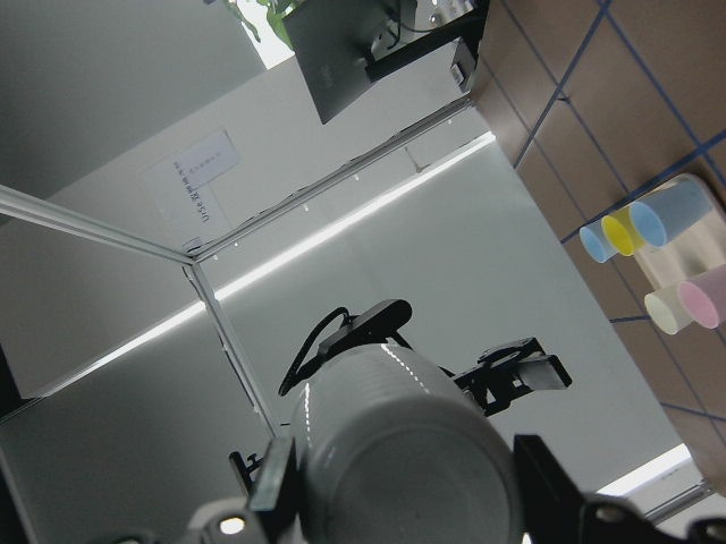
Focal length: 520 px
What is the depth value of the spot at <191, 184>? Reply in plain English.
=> The spot at <191, 184> sits 105.2 inches from the camera.
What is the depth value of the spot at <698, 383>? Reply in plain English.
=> The spot at <698, 383> sits 43.1 inches from the camera.
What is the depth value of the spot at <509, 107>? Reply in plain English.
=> The spot at <509, 107> sits 48.9 inches from the camera.
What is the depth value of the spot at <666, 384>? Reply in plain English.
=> The spot at <666, 384> sits 49.6 inches from the camera.
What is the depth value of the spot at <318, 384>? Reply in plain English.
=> The spot at <318, 384> sits 7.0 inches from the camera.
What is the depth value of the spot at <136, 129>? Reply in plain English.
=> The spot at <136, 129> sits 108.2 inches from the camera.
